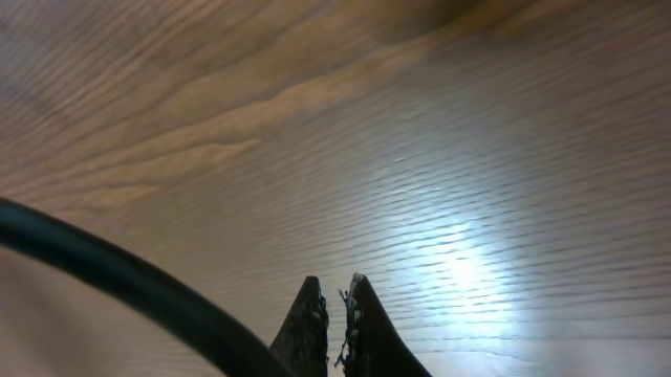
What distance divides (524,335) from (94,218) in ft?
1.137

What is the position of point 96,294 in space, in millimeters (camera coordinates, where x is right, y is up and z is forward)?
(-244, -112, 350)

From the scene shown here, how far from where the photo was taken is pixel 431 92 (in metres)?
0.165

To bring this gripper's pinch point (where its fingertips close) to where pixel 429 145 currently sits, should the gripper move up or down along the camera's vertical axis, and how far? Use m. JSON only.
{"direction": "up", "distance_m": 0.056}

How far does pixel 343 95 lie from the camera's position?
0.181 metres

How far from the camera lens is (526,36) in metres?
0.143

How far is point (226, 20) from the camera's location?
0.191 metres

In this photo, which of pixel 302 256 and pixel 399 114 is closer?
pixel 399 114

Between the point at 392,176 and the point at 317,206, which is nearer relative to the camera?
the point at 392,176

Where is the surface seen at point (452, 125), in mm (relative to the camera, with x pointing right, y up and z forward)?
(59, 30, 166)

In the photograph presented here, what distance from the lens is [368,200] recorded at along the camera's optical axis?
0.648 feet

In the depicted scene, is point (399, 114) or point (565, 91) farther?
point (399, 114)

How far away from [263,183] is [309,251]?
0.054 m

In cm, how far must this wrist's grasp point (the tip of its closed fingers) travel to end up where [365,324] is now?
2.8

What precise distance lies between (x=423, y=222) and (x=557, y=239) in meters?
0.065

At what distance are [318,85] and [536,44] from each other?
103mm

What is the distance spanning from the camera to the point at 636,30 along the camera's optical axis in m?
0.130

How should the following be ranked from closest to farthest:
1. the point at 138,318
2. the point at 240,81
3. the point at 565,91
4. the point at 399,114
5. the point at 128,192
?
the point at 565,91 → the point at 399,114 → the point at 240,81 → the point at 128,192 → the point at 138,318

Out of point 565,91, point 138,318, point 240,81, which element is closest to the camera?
point 565,91

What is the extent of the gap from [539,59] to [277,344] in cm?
15.3

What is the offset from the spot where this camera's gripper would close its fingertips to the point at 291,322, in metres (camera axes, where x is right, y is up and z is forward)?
(-0.008, 0.007, -0.024)

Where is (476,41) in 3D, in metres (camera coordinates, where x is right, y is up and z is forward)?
(0.064, 0.065, 0.150)

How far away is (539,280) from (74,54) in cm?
33.5

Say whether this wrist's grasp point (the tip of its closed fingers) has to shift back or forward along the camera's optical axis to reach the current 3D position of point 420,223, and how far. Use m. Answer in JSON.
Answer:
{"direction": "forward", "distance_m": 0.096}

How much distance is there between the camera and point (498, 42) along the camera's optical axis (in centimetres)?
14.8

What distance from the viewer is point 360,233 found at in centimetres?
20.7

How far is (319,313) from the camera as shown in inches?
3.16
